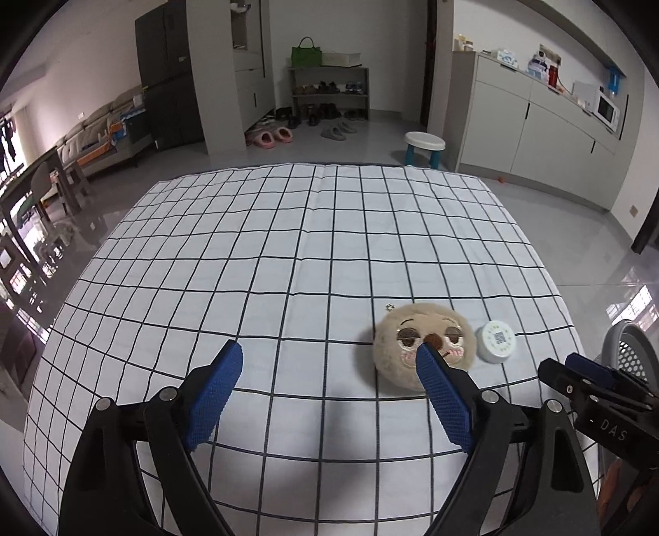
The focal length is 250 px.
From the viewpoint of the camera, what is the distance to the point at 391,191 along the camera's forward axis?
0.355m

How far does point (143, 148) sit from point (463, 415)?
311.6 cm

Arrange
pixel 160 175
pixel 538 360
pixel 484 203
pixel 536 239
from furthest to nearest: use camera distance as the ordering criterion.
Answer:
pixel 160 175, pixel 536 239, pixel 484 203, pixel 538 360

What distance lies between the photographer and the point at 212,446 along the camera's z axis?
0.454 feet

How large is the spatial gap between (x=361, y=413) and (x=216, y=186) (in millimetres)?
402

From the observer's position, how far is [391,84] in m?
2.112

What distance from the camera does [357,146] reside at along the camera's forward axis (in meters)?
1.672

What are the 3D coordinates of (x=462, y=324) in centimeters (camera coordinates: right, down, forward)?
(9.6, 3.5, 16.2)

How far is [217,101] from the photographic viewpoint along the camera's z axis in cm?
138.3

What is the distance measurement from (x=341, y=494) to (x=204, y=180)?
1.611ft

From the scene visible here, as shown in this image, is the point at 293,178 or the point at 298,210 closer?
the point at 298,210

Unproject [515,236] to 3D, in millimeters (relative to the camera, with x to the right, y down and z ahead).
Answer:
(266, -57, 289)

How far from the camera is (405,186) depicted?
1.190 ft

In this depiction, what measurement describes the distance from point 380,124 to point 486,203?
230.5cm

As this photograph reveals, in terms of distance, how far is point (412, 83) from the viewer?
81.36 inches

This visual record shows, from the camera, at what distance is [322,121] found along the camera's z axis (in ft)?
7.256

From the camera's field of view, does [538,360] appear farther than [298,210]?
No
